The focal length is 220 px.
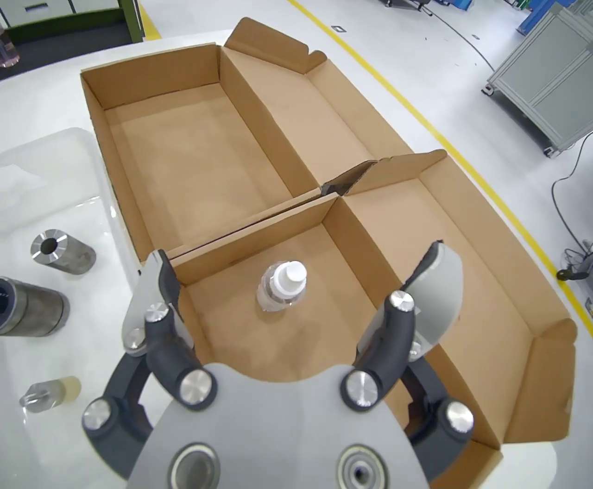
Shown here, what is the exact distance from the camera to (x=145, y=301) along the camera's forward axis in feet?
0.30

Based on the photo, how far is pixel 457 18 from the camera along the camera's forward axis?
8.747 ft

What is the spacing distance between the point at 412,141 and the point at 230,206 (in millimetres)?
1511

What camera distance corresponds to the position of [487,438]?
0.657 ft

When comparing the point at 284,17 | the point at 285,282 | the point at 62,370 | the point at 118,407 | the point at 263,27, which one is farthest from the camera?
the point at 284,17

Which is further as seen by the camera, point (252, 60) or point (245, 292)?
point (252, 60)

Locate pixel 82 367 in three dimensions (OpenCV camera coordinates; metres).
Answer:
(-0.220, 0.141, 0.219)

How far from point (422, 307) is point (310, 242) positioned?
231 mm

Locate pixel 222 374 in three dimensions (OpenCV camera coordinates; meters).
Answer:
(-0.019, 0.039, 0.060)

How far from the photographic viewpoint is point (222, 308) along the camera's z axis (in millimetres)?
263

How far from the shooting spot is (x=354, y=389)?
0.180ft

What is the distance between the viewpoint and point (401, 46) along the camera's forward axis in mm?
1934

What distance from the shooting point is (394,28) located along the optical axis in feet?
6.81

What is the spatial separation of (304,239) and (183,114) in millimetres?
290

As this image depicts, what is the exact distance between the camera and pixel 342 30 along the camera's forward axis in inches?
71.79

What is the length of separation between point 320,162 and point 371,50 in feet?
7.16

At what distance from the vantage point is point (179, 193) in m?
0.31

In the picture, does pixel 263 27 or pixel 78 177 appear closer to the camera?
pixel 78 177

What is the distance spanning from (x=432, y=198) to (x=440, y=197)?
0.01 meters

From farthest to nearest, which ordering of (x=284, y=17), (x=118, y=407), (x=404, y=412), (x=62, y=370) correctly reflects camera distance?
(x=284, y=17) > (x=404, y=412) > (x=62, y=370) > (x=118, y=407)

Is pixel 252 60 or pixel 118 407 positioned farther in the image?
pixel 252 60

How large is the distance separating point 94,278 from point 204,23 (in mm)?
2038

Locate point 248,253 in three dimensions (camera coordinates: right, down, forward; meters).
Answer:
(-0.052, 0.024, 0.280)
